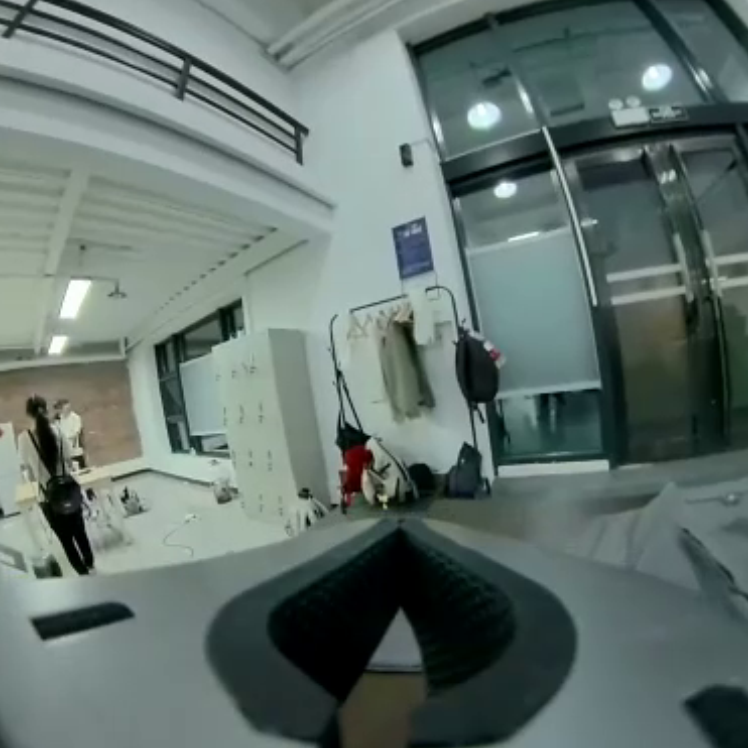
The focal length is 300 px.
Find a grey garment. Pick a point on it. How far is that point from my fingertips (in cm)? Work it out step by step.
Where the fingertips would meet: pixel (380, 516), depth ≈ 10.7 cm
Grey garment: pixel (406, 384), depth ≈ 192.1 cm
Ahead = object depth − fingertip depth = 192.1 − 10.7 = 181.4 cm
Right of the fingertips ≈ 4.8 cm
Down from the fingertips ≈ 1.6 cm
Total distance = √(ahead² + right² + down²) = √(181.4² + 4.8² + 1.6²) = 181.5 cm
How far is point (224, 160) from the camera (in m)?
1.595
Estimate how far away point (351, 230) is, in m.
2.497
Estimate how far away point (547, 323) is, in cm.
219.7
